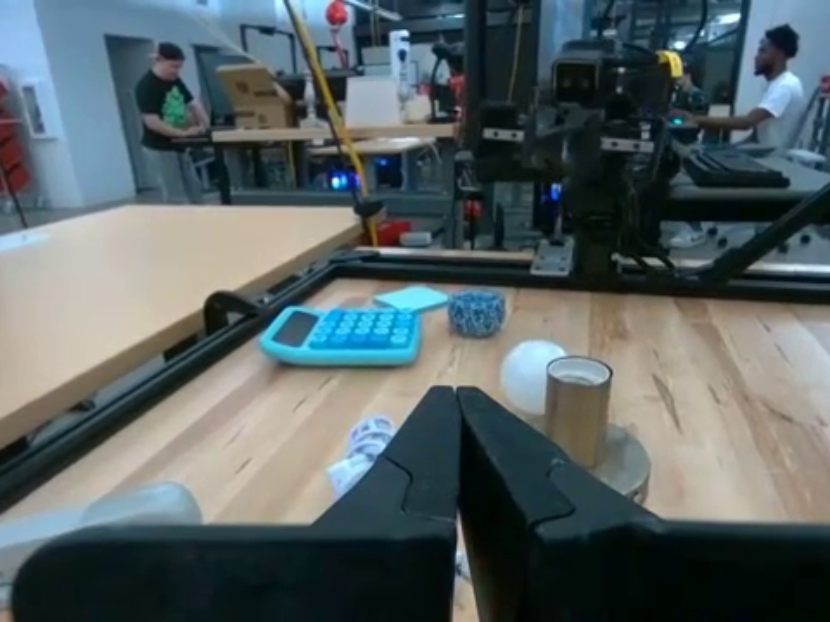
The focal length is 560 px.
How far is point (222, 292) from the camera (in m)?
0.640
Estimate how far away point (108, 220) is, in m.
1.340
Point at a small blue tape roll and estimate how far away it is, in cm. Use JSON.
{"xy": [478, 311], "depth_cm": 57.5}
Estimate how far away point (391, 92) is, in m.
2.422
